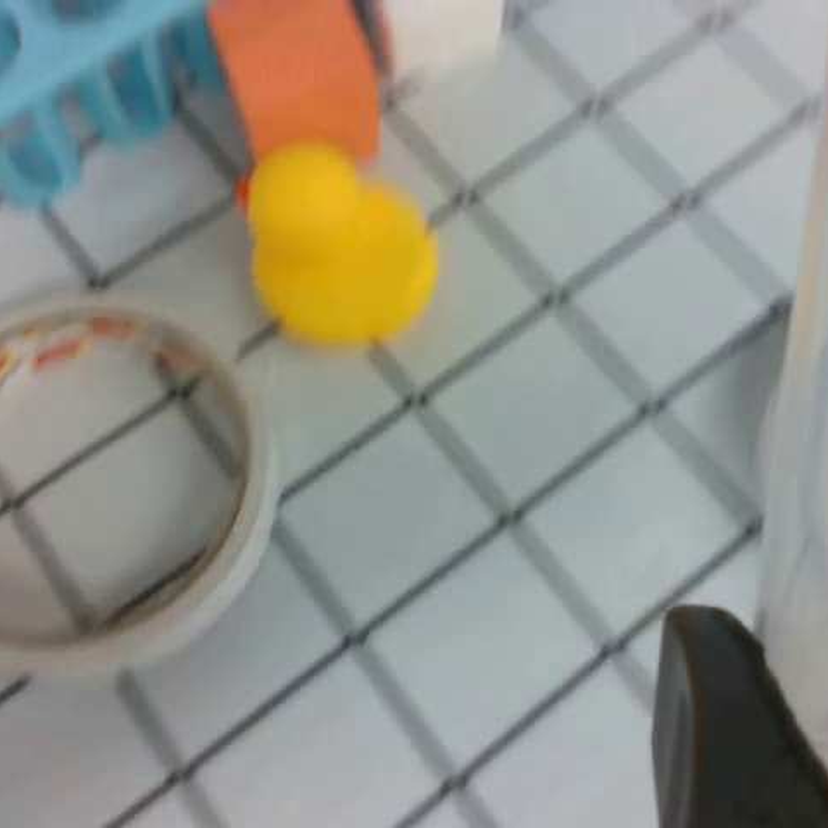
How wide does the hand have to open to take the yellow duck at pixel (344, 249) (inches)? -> Around 1.7 inches
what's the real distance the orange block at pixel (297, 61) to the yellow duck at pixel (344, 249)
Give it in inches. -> Around 2.0 inches
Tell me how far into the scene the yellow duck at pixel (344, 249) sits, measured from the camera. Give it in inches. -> Around 10.1 inches
